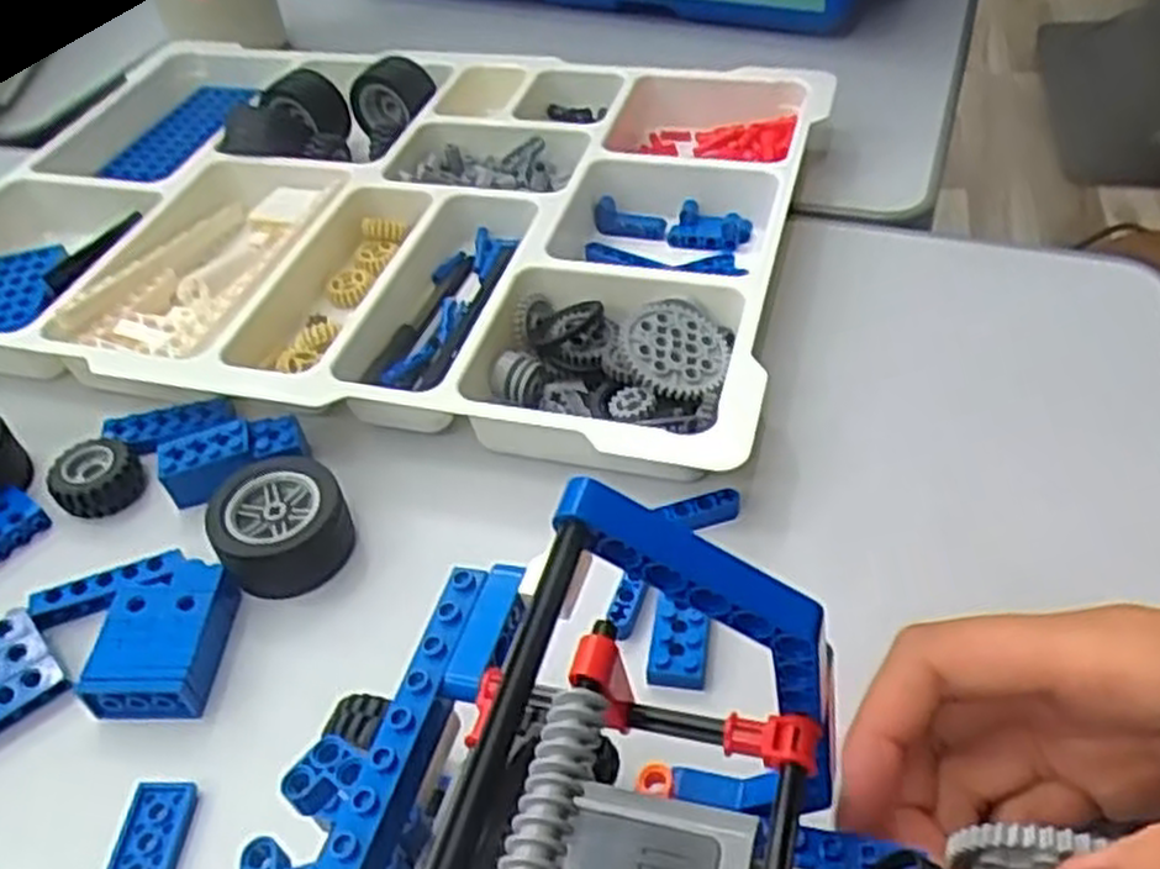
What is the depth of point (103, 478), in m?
0.336
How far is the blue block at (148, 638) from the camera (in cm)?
29.1
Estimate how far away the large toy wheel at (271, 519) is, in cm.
31.4
